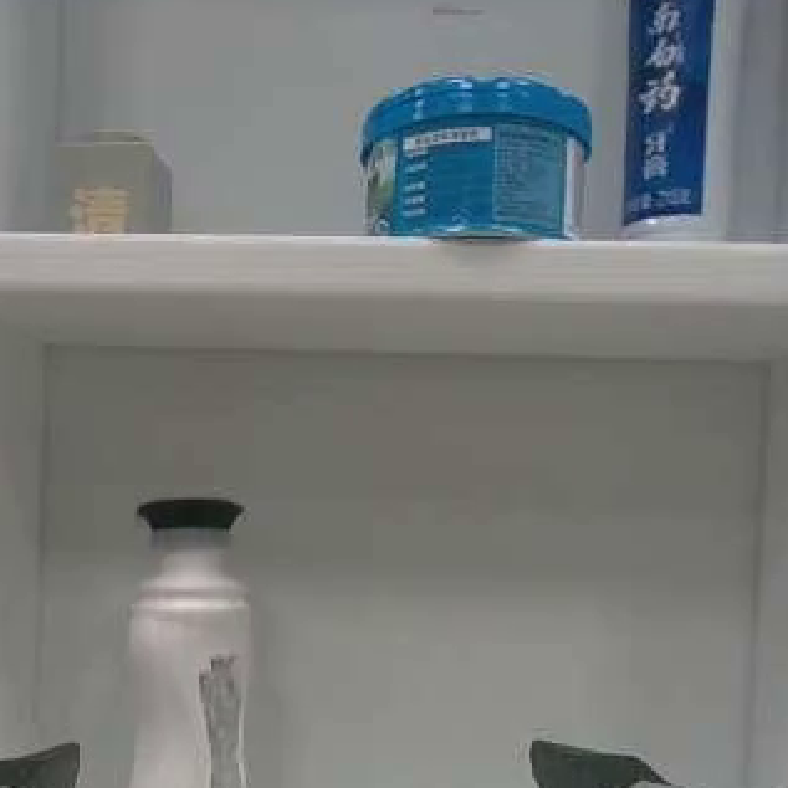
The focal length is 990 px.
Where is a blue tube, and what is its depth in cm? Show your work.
Position in the image: (674, 75)
Endpoints: (629, 81), (731, 83)
Apparent size = sqrt((731 - 629)**2 + (83 - 81)**2) = 102 px
Actual size ~ 3.2 cm
Distance from the camera = focal length * actual size / apparent size = 990 * 3.2 / 102 = 31.1 cm
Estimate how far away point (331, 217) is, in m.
0.358
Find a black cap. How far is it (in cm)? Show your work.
Position in the image: (192, 515)
Endpoints: (140, 514), (239, 514)
Apparent size = 239 - 140 = 99 px
Actual size ~ 3.2 cm
Distance from the camera = focal length * actual size / apparent size = 990 * 3.2 / 99 = 32.0 cm
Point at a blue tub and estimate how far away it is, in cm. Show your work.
Position in the image: (476, 157)
Endpoints: (359, 156), (590, 156)
Apparent size = 590 - 359 = 231 px
Actual size ~ 6.5 cm
Distance from the camera = focal length * actual size / apparent size = 990 * 6.5 / 231 = 27.9 cm
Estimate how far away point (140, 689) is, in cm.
31.2
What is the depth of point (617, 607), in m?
0.359
